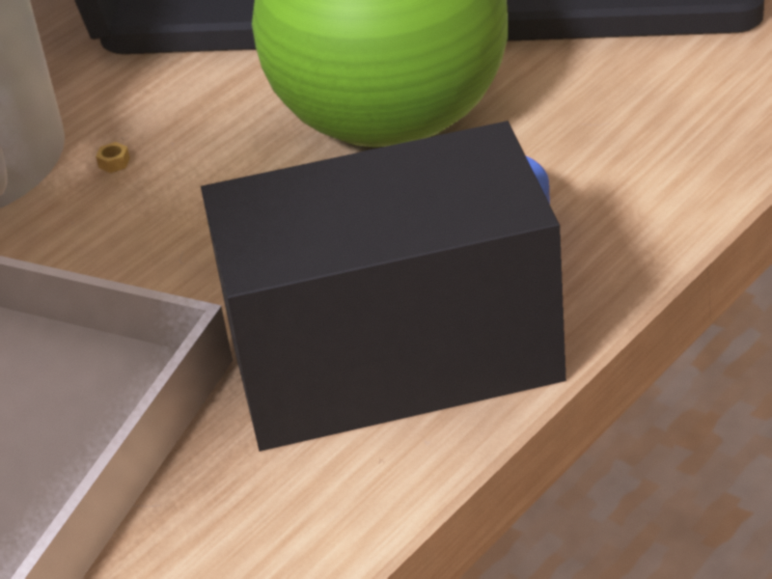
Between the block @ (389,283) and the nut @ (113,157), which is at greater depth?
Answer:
the nut
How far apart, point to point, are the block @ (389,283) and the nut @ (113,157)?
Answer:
approximately 165 mm
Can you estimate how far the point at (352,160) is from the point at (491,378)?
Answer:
approximately 71 mm
